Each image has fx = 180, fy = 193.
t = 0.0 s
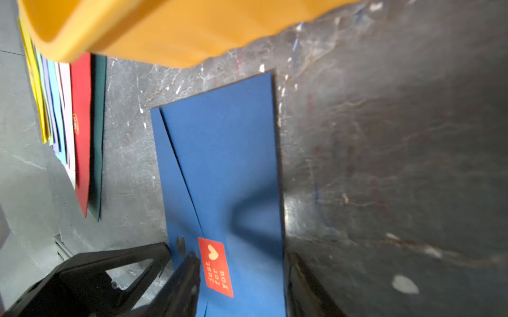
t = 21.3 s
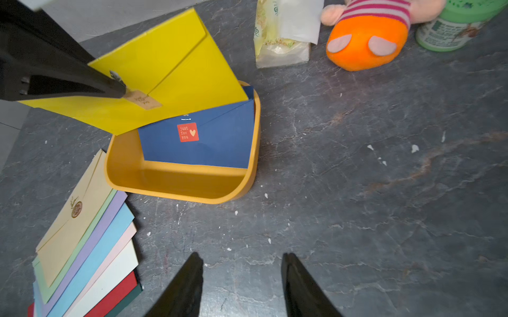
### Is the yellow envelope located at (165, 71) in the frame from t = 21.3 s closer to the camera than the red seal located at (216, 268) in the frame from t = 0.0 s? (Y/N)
N

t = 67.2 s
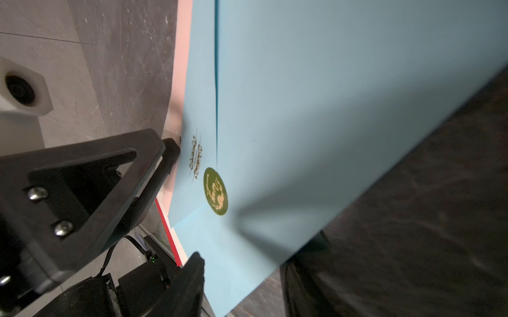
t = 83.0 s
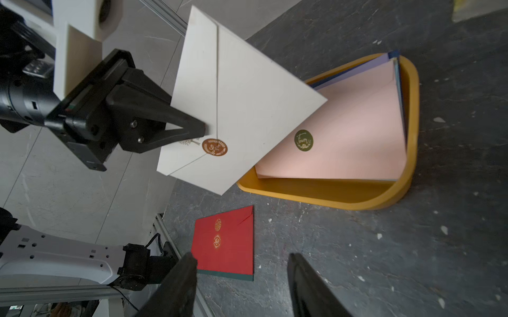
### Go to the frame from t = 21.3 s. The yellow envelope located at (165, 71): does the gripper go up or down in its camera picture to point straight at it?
up

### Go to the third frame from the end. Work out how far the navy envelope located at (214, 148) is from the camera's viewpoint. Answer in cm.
25.8 cm

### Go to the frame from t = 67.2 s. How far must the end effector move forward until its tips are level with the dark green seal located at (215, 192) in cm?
4.0 cm

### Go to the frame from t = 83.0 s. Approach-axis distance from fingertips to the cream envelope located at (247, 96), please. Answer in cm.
9.2 cm

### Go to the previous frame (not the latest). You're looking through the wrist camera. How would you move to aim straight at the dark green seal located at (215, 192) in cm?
2.2 cm left, 1.2 cm up

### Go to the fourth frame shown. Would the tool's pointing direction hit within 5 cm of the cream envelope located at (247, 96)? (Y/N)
N

